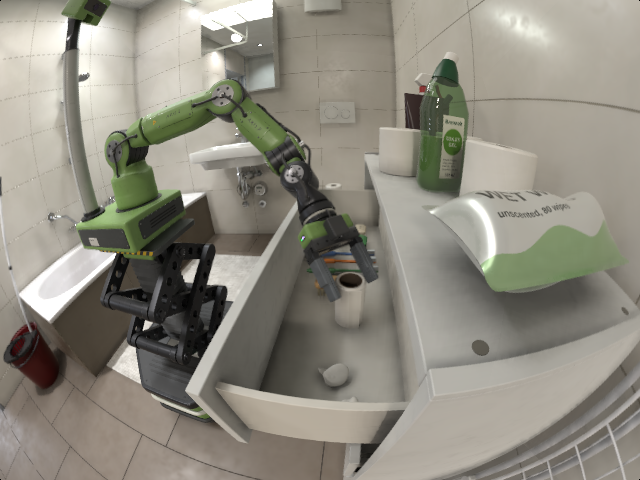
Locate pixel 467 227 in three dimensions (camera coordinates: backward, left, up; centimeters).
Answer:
(-13.3, -9.4, 0.8)

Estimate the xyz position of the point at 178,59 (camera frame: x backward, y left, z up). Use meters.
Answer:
(-1.411, 1.227, 1.565)

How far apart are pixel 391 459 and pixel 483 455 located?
0.194 meters

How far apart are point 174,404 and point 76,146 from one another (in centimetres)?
87.6

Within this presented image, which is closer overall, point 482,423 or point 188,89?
point 482,423

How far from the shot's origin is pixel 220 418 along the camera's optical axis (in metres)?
0.202

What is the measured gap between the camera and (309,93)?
5.063 feet

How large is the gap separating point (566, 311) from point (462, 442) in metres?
0.143

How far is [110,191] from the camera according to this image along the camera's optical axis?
4.914ft

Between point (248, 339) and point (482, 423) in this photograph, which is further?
point (248, 339)

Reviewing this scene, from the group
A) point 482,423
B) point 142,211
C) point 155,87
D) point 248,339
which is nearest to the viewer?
point 482,423

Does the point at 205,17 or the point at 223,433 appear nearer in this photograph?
the point at 223,433

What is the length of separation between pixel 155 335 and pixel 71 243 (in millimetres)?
1369

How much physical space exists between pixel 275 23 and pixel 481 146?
1.848 meters

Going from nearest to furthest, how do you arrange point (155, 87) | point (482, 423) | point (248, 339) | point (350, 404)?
point (482, 423) < point (350, 404) < point (248, 339) < point (155, 87)

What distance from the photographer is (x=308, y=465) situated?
1.851 ft

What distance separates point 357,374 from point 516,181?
14.34 inches

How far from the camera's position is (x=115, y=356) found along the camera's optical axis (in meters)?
0.872

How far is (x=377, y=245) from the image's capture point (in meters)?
0.713

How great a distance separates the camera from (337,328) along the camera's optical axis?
0.438 metres

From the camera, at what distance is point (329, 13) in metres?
1.210

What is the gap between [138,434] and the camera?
1.814 feet

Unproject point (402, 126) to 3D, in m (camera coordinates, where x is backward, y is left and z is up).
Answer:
(-1.408, -0.546, 0.752)
